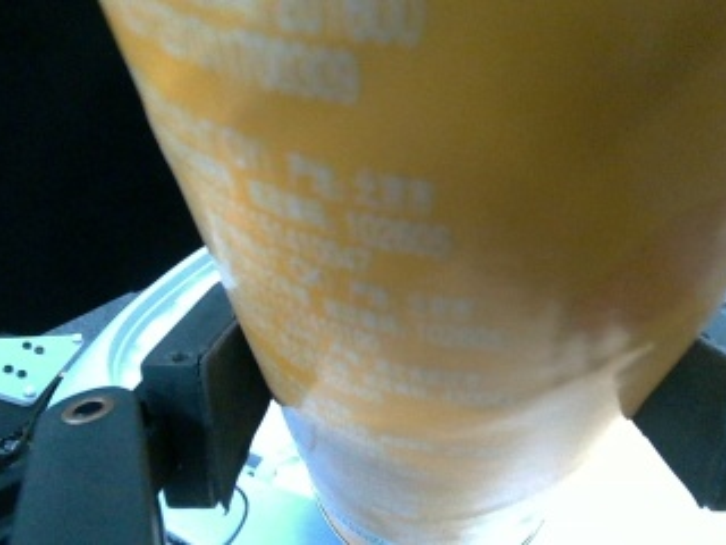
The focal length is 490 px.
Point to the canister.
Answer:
(486,205)

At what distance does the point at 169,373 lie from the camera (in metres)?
0.07

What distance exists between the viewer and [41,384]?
299 millimetres

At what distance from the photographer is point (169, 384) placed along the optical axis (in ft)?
0.23

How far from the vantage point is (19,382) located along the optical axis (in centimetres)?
29.6

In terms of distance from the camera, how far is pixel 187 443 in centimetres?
7.4

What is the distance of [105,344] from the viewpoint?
211mm

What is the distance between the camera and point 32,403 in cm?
29.4

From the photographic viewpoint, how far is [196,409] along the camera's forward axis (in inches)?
2.82
